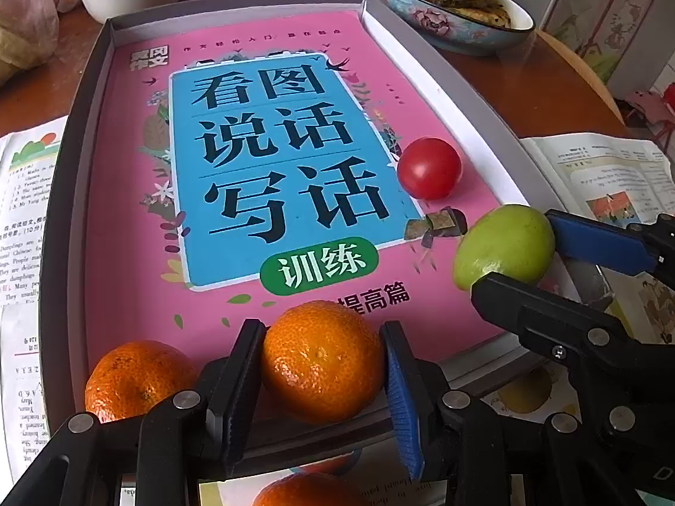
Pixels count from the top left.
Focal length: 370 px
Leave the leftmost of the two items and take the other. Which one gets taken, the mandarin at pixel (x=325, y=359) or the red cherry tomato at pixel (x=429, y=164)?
The red cherry tomato
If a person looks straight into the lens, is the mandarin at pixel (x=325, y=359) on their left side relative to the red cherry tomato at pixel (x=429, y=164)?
No
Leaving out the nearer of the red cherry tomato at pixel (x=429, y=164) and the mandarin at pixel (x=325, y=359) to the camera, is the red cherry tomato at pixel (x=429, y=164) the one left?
Yes
